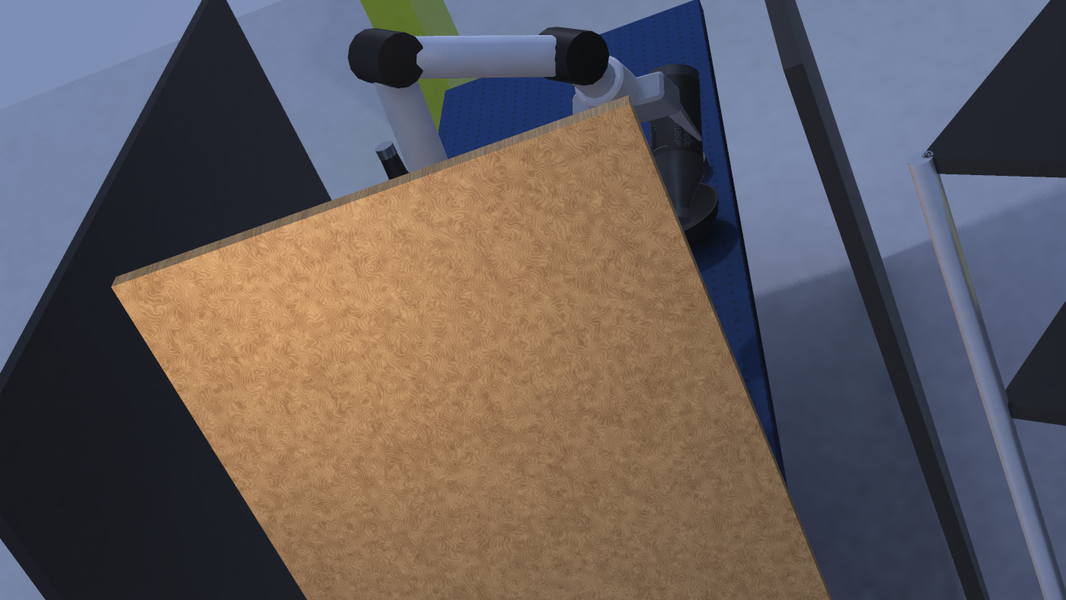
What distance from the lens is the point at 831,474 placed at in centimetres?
293.5

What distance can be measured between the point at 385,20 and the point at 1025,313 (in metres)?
2.153

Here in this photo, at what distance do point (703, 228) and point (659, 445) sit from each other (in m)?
0.654

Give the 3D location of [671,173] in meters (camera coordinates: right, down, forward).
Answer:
(0.179, -0.163, 2.088)

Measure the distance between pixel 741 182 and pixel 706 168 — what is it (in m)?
1.467

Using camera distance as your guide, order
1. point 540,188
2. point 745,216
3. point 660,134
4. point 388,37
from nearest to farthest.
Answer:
point 540,188 < point 388,37 < point 660,134 < point 745,216

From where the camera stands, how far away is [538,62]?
6.109 feet

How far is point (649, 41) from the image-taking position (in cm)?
305.1

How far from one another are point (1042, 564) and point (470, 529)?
63.6 cm

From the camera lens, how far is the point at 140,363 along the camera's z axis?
2343mm

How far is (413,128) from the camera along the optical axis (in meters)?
1.863

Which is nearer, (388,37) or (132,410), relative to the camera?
(388,37)

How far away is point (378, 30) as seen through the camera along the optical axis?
6.061 ft

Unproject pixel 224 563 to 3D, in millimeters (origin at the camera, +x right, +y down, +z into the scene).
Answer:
(-460, 392, 2397)

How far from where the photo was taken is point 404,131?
1865mm

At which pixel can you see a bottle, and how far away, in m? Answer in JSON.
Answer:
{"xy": [679, 143], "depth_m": 2.095}

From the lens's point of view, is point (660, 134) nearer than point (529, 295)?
No

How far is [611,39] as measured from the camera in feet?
10.284
